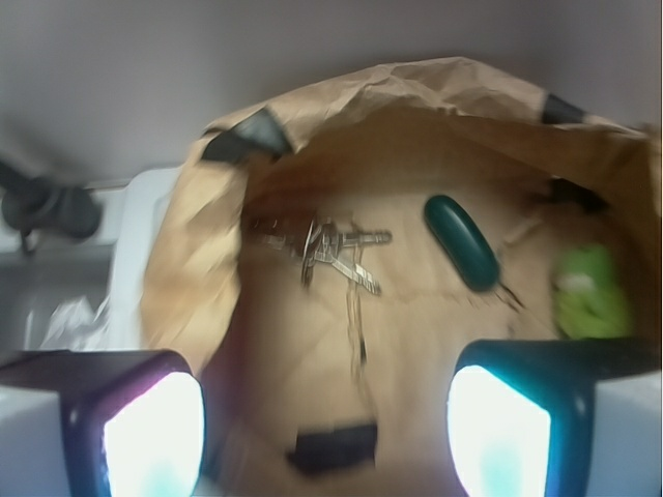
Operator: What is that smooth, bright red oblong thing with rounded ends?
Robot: The smooth oblong thing with rounded ends is actually dark green, not red.
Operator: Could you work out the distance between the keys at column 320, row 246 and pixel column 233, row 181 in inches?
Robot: 4.7
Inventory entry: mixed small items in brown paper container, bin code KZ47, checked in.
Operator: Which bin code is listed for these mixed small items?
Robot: Bin code KZ47
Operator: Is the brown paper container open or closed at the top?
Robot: It is open, so the things inside can be seen.
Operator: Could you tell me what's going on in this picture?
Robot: The camera looks down into a brown paper container holding a few small things: a bunch of silvery keys, a dark green oblong object, a blurry bright green item and a dark block. Two dark gripper fingers with glowing inner faces reach in from the bottom corners. Grey surfaces and some pale clutter surround the container.
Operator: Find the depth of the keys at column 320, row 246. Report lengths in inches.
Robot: 9.5
